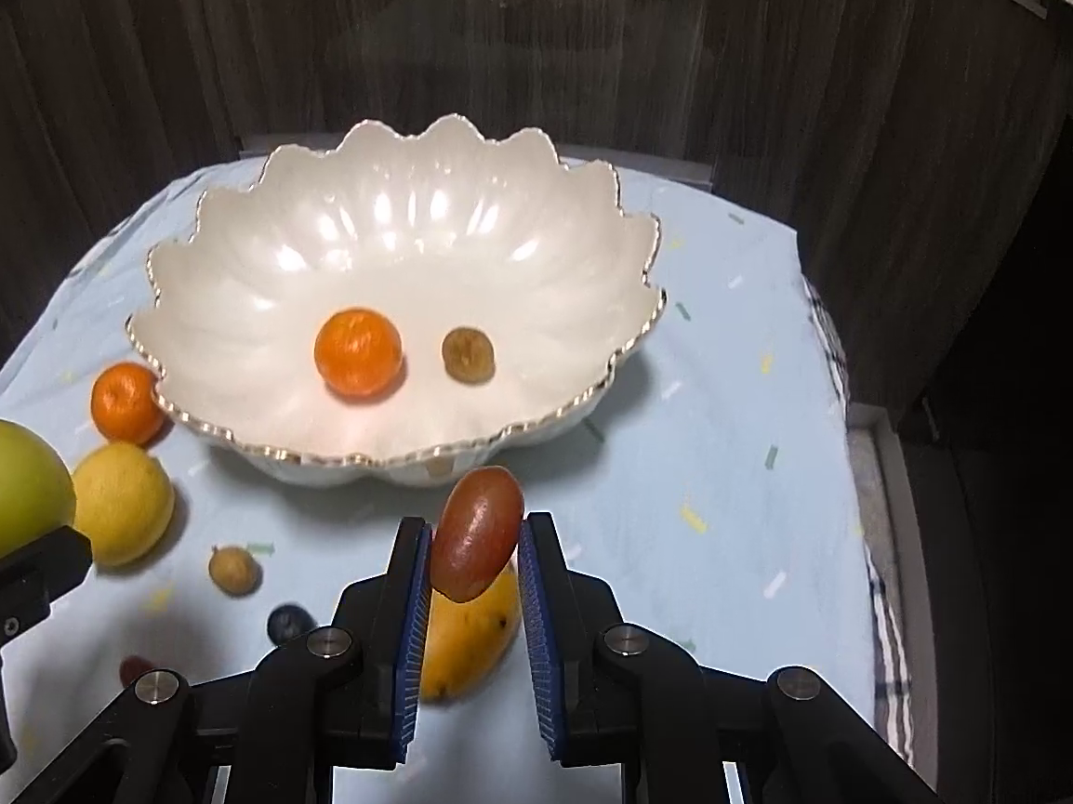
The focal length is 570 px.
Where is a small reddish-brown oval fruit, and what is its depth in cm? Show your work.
Pixel: (477, 532)
Edges: (450, 599), (503, 468)
Size in the image = sqrt((503 - 450)^2 + (599 - 468)^2) = 141 px
True size ≈ 3.0 cm
Depth = focal length * true size / size in the image = 570 * 3.0 / 141 = 12.1 cm
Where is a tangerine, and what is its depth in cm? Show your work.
Pixel: (359, 348)
Edges: (357, 308), (357, 398)
Size in the image = 398 - 308 = 90 px
True size ≈ 4.6 cm
Depth = focal length * true size / size in the image = 570 * 4.6 / 90 = 29.1 cm
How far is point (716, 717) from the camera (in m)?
0.065
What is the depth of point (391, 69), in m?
0.555
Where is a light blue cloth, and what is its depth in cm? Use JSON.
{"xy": [705, 490], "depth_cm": 25.5}
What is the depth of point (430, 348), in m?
0.323
